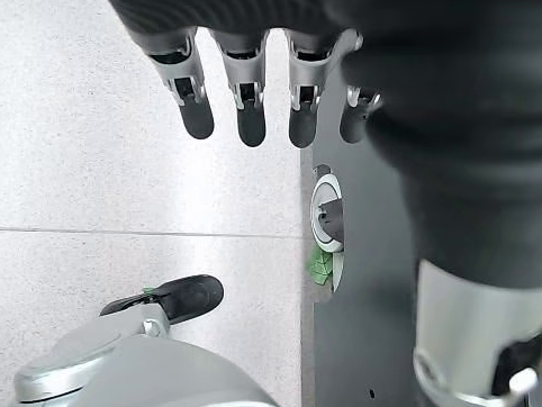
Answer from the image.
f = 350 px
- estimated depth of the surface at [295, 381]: 614 millimetres
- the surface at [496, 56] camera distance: 46 millimetres
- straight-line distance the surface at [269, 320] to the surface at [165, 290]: 201 millimetres
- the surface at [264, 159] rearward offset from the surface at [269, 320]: 109 millimetres
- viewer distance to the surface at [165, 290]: 548 millimetres
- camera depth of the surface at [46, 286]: 570 millimetres
